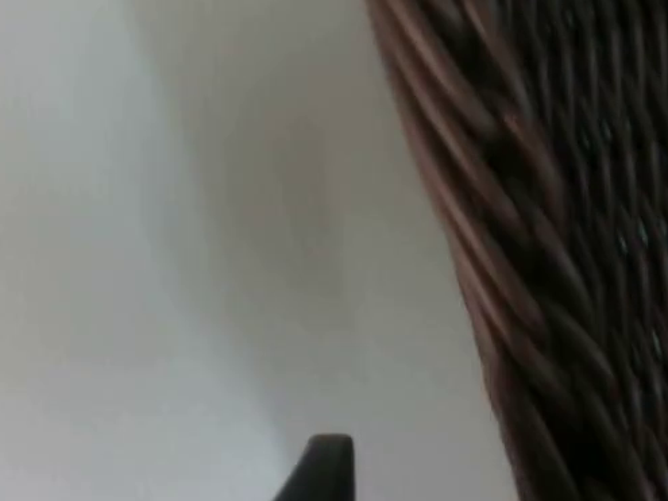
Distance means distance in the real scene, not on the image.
* **the spot at pixel (192, 110) to the spot at pixel (378, 324) straight line:** 0.057 m.
* **the spot at pixel (378, 324) distance to camera:** 0.171 m.
* **lens-to-spot at pixel (466, 494) distance:** 0.178 m.
* **real distance the spot at pixel (472, 309) to the spot at pixel (335, 139):** 0.046 m.
* **the spot at pixel (432, 405) depth (from camera):** 0.175 m.
